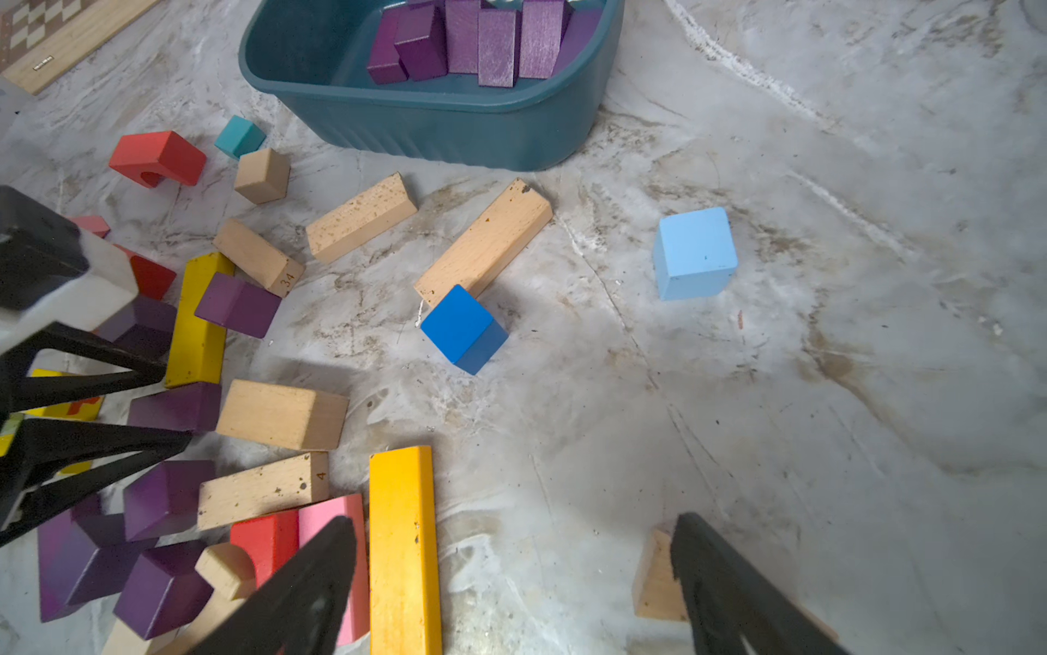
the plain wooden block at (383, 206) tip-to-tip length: 7.4 centimetres
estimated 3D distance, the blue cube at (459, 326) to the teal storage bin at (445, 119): 10.8 centimetres
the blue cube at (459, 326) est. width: 3.8 centimetres
